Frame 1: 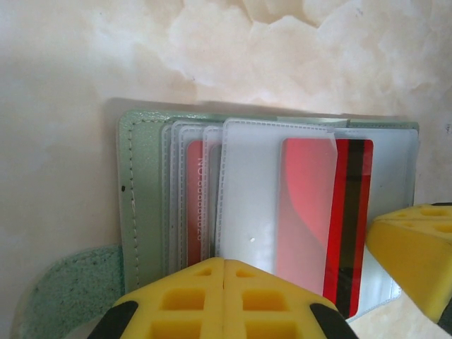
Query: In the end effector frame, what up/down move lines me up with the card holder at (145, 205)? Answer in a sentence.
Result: In the end effector frame, the vertical misalignment between the approach axis and the card holder at (145, 205) is 0.026 meters up.
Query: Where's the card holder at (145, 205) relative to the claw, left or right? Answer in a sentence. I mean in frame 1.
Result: Measured against the claw, the card holder at (145, 205) lies left.
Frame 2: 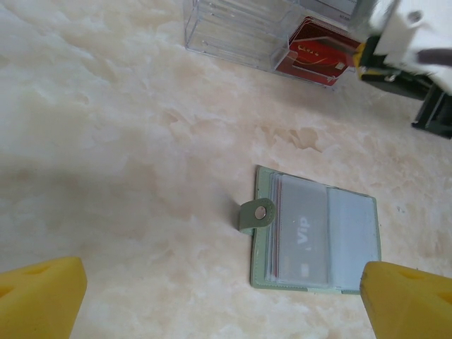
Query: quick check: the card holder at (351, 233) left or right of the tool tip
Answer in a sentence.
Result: Relative to my fingers, the card holder at (351, 233) is on my right.
